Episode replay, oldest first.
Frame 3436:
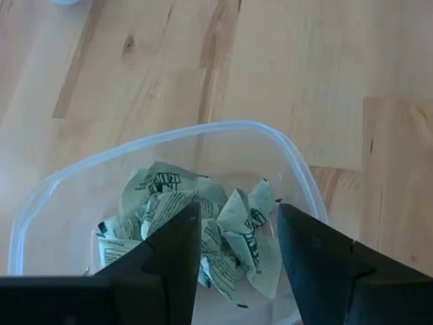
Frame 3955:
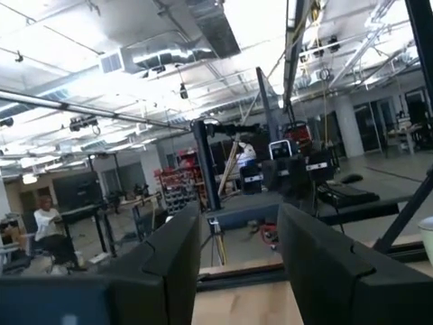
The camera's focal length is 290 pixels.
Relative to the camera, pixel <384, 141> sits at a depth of 179.7 in.
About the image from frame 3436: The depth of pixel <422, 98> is 6.9 in.
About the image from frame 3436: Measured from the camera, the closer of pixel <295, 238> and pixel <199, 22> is pixel <295, 238>.
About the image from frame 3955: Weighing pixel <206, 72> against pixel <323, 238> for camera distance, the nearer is pixel <323, 238>.
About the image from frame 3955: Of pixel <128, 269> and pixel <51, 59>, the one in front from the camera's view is pixel <128, 269>.
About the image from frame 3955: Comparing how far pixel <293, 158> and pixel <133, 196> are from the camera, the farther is pixel <133, 196>.
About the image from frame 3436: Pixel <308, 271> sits 3.1 in from the camera.
